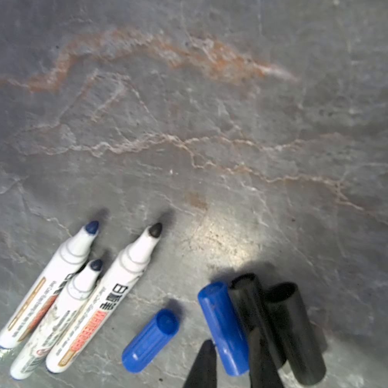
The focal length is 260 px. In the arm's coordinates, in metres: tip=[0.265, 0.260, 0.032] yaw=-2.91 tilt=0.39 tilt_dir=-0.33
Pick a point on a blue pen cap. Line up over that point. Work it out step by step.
Blue pen cap: pixel (223, 328)
Spot straight below the gripper: (237, 336)
Offset right in the image ≈ -0.006 m
Offset up in the image ≈ 0.002 m
Image right, in the arm's axes = (cos(yaw), sin(yaw)) = (cos(-2.91), sin(-2.91)) = (-0.973, -0.230)
Image up, in the arm's axes = (-sin(yaw), cos(yaw)) = (0.230, -0.973)
Move = offset right · image right + offset up · image up = -0.006 · (-0.973, -0.230) + 0.002 · (0.230, -0.973) = (0.006, -0.001) m
New position = tip + move = (0.265, 0.260) + (0.006, -0.001) = (0.271, 0.259) m
Length of the move = √(0.006² + (-0.001)²) = 0.006 m
Lined up already (within 0.02 m)? 0.006 < 0.02, so yes
